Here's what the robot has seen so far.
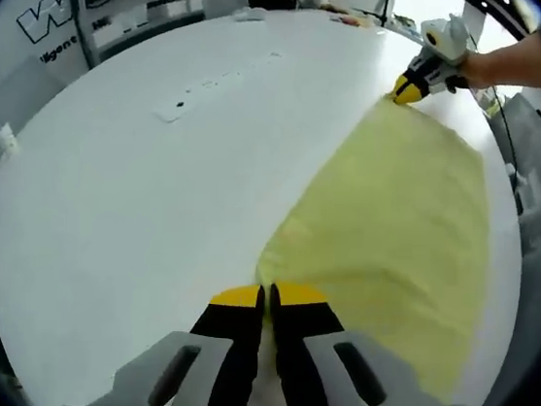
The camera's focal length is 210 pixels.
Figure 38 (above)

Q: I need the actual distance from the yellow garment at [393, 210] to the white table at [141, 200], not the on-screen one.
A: About 22.0 cm.
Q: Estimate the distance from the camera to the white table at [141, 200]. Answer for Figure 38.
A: About 15.3 cm.
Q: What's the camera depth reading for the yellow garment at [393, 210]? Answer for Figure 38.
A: About 15.8 cm.
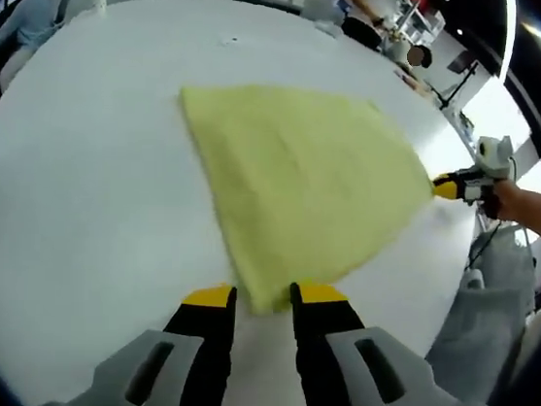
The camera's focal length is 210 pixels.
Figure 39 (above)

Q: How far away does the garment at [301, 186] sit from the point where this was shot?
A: About 18.0 cm.
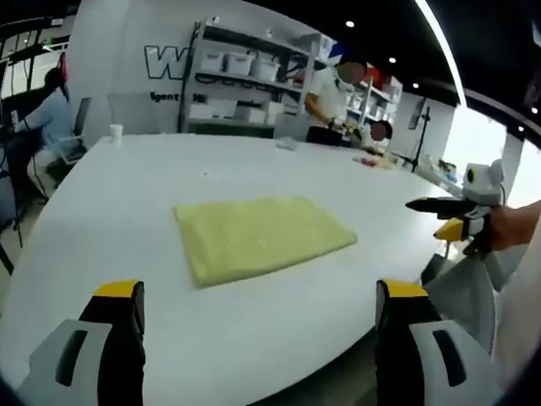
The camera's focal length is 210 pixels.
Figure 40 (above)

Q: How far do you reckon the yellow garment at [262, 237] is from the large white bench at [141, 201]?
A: About 29.0 cm.
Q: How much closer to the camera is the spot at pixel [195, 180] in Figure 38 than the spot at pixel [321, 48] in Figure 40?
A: 216.3 cm.
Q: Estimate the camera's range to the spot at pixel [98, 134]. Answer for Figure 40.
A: About 177.4 cm.
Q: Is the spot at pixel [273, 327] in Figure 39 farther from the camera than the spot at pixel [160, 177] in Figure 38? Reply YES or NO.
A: NO.
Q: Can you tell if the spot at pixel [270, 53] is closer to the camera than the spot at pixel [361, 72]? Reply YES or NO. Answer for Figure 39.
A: YES.
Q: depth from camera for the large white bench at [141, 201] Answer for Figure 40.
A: About 40.9 cm.
